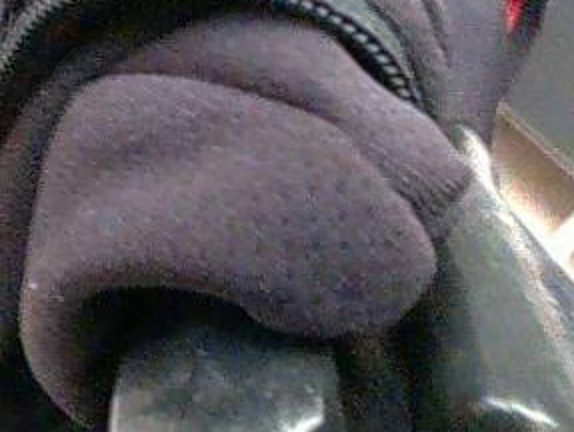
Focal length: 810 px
1. What depth would a depth sensor at the camera report for the spot at pixel (315, 13), in mm? Roughly is fine.
64mm.
2. Could you estimate how far the spot at pixel (445, 263) is from the camera, in mm? Roughly is fine.
Looks like 62mm.
3. What distance is the spot at pixel (113, 277) from the camera at, in mm? Roughly is fine.
It's about 55mm away.
